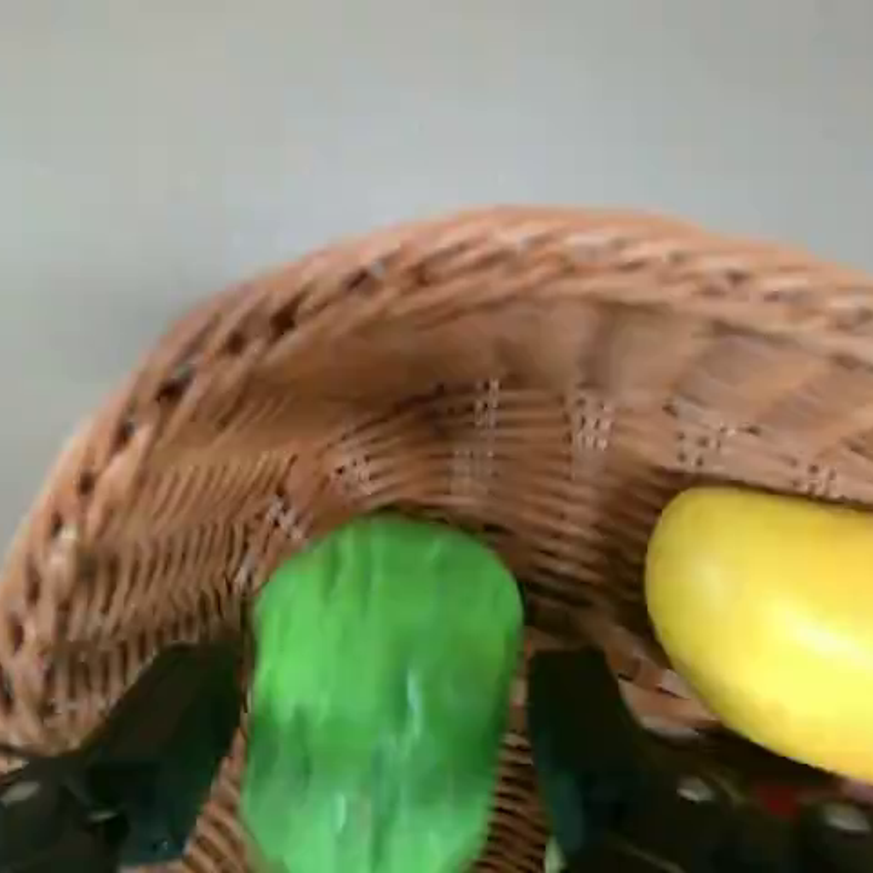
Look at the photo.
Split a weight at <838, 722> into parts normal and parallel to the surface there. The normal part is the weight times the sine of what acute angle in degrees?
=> 71 degrees
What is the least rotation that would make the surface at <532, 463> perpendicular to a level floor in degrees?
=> 83 degrees
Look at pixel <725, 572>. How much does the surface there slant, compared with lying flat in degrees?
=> 27 degrees
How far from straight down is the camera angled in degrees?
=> 10 degrees
